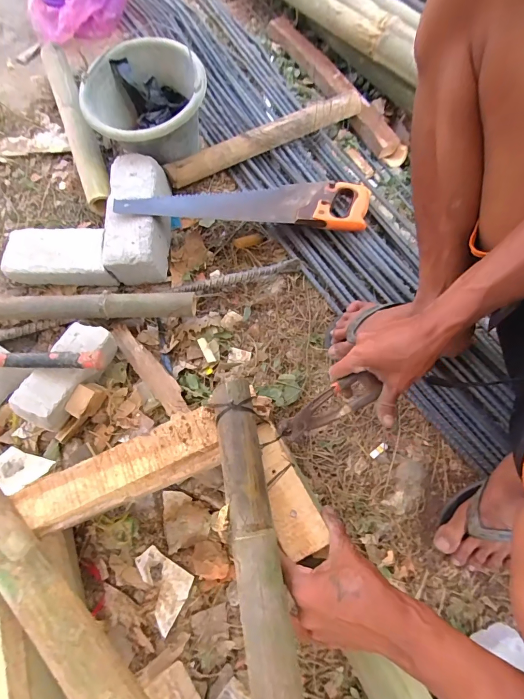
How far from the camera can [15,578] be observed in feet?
1.265

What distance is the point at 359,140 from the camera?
89.0cm

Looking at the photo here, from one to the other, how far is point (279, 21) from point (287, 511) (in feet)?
4.174

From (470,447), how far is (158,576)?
538mm

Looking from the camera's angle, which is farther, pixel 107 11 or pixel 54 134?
pixel 107 11

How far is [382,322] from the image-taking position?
1.963ft

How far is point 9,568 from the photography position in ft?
1.274

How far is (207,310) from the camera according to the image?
747 millimetres

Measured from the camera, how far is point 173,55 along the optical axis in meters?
0.773

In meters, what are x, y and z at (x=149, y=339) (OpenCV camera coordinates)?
(-0.224, -0.021, 0.719)

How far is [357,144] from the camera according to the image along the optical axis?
2.934ft

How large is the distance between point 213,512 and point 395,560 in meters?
0.290

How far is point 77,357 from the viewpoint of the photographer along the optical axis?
572mm

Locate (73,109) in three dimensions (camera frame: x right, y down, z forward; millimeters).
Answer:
(-435, -554, 834)

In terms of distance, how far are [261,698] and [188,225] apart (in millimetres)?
782

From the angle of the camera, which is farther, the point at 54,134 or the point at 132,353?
the point at 54,134

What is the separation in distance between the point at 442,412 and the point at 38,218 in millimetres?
927

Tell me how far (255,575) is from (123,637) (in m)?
0.315

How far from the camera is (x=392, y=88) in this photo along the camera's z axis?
0.905 m

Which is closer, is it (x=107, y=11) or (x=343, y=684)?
(x=343, y=684)

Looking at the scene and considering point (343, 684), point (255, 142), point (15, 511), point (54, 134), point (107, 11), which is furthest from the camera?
point (107, 11)

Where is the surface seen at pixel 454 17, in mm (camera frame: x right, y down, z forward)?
(178, -308, 335)

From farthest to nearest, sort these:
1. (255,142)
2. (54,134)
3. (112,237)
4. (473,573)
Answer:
(54,134) → (255,142) → (112,237) → (473,573)
